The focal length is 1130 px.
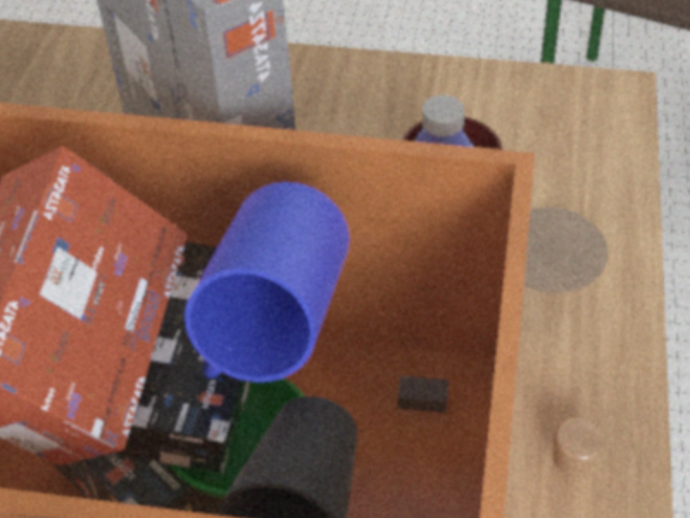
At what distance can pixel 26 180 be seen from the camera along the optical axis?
27.08 inches

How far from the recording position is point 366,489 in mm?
833

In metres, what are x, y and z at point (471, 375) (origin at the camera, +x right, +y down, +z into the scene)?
(0.101, 0.092, 0.895)

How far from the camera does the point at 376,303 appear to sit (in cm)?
87.7

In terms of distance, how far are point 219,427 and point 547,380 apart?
30.2 cm

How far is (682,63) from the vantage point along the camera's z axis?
251.7cm

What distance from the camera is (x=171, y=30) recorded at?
812 mm

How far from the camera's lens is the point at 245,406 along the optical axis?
79.1 cm

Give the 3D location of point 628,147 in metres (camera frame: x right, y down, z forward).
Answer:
(0.271, -0.106, 1.063)

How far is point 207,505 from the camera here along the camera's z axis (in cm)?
78.7

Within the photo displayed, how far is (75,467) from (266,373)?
0.204 m

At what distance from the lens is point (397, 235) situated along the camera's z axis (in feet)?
2.673

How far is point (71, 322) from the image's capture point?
2.143 feet

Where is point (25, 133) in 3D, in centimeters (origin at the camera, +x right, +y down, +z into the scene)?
(-22.4, -8.8, 80.2)
